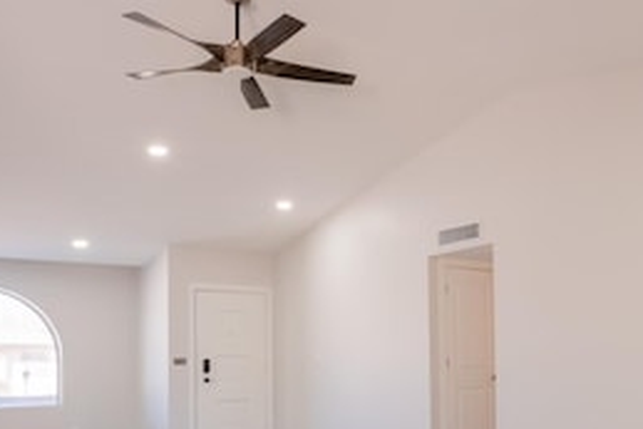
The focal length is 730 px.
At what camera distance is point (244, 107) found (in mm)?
6008

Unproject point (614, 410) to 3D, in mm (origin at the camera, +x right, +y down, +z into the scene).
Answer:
(2046, 1368, 4734)

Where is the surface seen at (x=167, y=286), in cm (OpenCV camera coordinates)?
(-168, 88, 904)

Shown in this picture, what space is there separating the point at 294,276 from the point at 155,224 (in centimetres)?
169

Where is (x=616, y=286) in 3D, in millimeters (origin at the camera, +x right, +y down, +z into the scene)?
(2075, 487, 4856)

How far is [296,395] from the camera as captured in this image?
349 inches

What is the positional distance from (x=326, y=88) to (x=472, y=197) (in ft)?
5.06

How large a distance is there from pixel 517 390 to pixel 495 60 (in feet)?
8.28

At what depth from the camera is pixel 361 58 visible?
5.29 m

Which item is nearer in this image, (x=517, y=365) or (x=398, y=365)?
(x=517, y=365)

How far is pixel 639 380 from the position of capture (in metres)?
4.58

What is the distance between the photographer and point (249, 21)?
4.75m

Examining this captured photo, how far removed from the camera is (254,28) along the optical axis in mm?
4864

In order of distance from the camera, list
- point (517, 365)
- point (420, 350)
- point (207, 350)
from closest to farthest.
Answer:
point (517, 365) → point (420, 350) → point (207, 350)

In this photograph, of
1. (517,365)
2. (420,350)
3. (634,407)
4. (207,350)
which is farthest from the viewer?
(207,350)

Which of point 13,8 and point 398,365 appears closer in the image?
point 13,8

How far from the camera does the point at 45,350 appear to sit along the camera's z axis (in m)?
9.73

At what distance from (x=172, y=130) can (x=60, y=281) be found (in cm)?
423

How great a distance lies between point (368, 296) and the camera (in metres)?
7.62

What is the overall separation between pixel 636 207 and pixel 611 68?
3.31 feet

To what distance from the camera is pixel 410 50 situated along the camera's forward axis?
518 cm

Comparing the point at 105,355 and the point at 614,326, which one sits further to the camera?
the point at 105,355

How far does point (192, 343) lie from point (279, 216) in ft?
6.16
